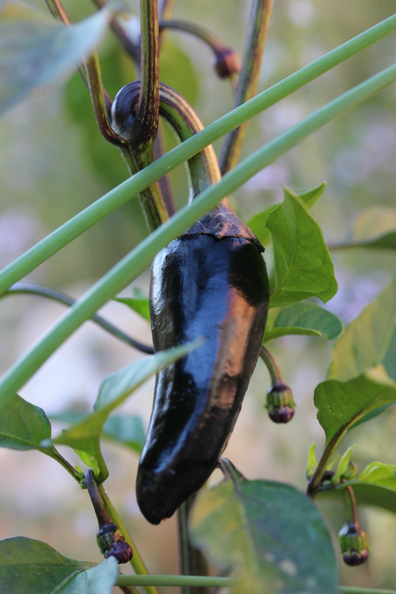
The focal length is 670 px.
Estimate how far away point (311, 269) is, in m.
0.136
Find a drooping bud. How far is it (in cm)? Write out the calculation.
Pixel: (106, 525)
Edge pixels: (86, 470), (122, 562)
Span in the image = √((122 - 86)² + (562 - 470)²) = 99 px
Real span ≈ 1.9 cm
Depth = focal length · real span / span in the image = 670 · 1.9 / 99 = 12.9 cm
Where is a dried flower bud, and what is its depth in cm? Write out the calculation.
Pixel: (353, 544)
Edge pixels: (349, 522), (357, 564)
Span in the image = √((357 - 349)² + (564 - 522)²) = 43 px
Real span ≈ 1.0 cm
Depth = focal length · real span / span in the image = 670 · 1.0 / 43 = 15.6 cm
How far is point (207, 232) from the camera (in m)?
0.132
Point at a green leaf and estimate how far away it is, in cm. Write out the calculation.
Pixel: (117, 396)
Edge pixels: (66, 445), (199, 339)
Span in the image = √((199 - 66)² + (445 - 339)²) = 170 px
Real span ≈ 2.8 cm
Depth = focal length · real span / span in the image = 670 · 2.8 / 170 = 11.0 cm
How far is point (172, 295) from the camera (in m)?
0.129
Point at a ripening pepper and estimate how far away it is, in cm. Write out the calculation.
Pixel: (215, 369)
Edge pixels: (170, 517), (227, 203)
Span in the image = √((227 - 170)² + (517 - 203)²) = 319 px
Real span ≈ 6.0 cm
Depth = focal length · real span / span in the image = 670 · 6.0 / 319 = 12.6 cm
